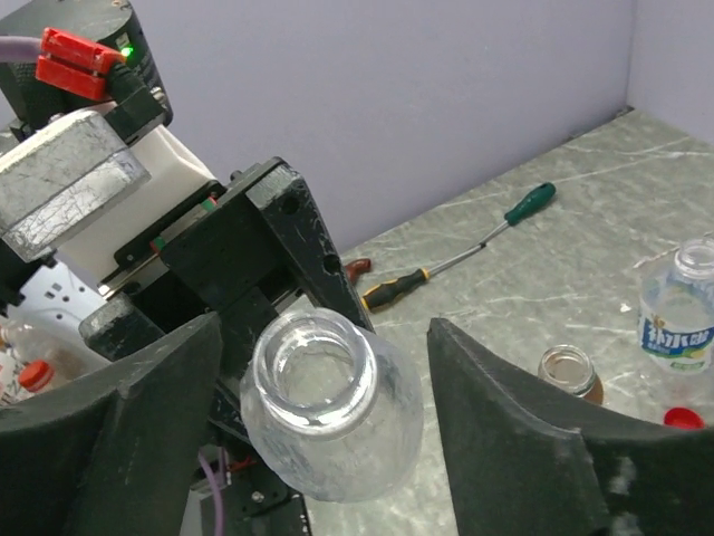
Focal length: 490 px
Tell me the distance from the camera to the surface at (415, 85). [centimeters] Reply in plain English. I'd say 71.1 centimeters.
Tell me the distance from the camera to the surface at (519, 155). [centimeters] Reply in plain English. I'd say 83.8 centimeters.
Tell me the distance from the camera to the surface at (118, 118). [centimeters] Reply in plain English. I'd say 13.8 centimeters.
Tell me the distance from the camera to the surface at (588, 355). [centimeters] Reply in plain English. I'd say 55.4 centimeters.
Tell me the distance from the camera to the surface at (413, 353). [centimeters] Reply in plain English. I'd say 63.5 centimeters.
